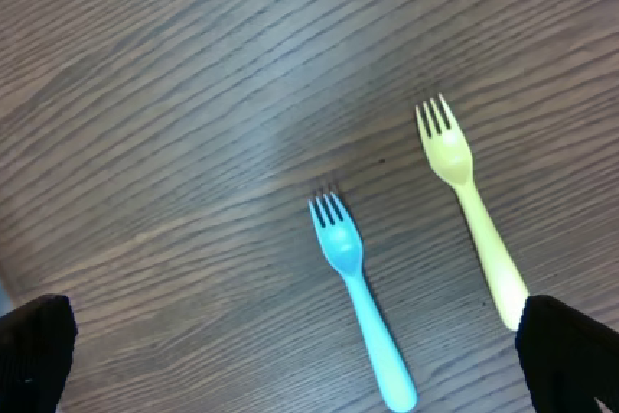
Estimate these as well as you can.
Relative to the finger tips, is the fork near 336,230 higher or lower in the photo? higher
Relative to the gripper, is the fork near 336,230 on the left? no
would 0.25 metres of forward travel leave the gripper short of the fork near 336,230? no
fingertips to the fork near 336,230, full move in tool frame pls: 0.029 metres right, then 0.096 metres down, then 0.176 metres forward
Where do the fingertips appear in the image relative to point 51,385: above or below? above
